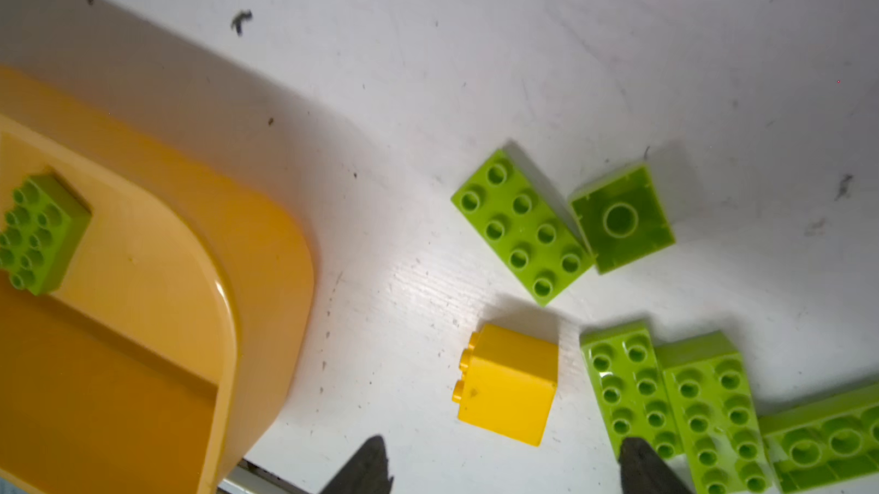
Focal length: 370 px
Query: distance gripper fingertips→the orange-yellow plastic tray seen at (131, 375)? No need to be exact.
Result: It's 25 centimeters.
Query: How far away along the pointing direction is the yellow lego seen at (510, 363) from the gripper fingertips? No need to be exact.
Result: 6 centimeters.
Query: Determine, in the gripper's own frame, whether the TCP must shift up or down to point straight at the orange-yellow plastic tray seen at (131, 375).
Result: The gripper should go down.
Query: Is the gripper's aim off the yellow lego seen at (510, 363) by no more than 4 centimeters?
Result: yes
